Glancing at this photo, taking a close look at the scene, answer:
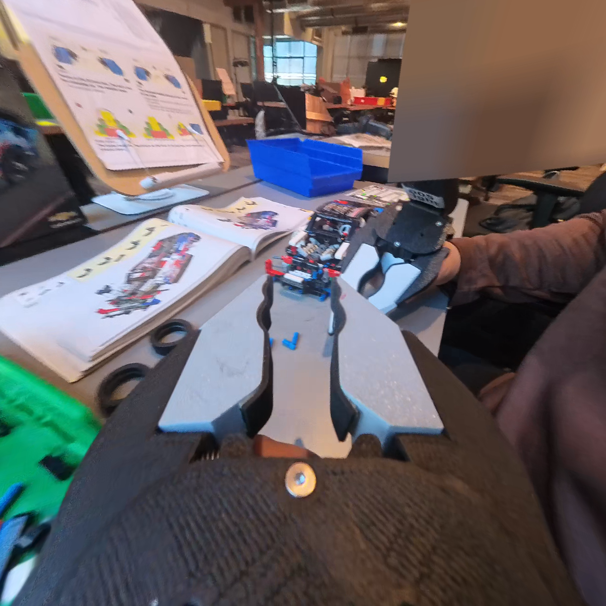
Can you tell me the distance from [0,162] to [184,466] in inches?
23.46

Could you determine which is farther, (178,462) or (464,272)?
(464,272)

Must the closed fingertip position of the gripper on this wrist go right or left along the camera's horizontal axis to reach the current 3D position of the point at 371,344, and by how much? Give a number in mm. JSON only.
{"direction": "right", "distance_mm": 24}

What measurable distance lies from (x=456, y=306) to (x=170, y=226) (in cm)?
95.2

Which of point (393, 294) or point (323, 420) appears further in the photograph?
point (393, 294)

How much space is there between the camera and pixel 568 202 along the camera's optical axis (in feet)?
3.48

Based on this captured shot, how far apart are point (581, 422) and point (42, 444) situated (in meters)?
0.38

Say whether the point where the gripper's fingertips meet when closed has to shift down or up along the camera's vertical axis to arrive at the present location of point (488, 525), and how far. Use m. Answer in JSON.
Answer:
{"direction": "down", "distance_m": 0.054}

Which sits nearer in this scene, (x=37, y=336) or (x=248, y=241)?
(x=37, y=336)

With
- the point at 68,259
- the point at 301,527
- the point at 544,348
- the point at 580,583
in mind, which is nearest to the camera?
the point at 301,527

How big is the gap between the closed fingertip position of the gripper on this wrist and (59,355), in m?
0.26

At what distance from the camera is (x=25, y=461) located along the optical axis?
178 millimetres

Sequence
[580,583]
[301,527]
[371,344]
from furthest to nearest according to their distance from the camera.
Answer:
1. [580,583]
2. [371,344]
3. [301,527]

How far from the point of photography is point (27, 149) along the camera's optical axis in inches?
15.76

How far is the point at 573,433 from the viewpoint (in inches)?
6.83

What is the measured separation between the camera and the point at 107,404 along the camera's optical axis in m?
0.20

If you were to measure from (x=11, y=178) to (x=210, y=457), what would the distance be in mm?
593

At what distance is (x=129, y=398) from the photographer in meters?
0.07

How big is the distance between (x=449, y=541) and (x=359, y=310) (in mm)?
72

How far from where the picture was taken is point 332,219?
39.6 centimetres

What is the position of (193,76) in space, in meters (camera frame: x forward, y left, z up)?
(1.807, 0.777, 1.612)

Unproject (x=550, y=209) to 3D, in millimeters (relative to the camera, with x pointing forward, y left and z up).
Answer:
(871, -848, 321)

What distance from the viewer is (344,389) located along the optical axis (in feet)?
0.23

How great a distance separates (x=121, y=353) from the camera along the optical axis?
25.9cm

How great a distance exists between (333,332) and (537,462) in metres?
0.19

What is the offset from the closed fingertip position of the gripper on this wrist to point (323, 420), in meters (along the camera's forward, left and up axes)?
(0.061, -0.017, -0.114)

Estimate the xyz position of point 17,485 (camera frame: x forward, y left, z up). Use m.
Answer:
(0.163, 0.184, -0.117)
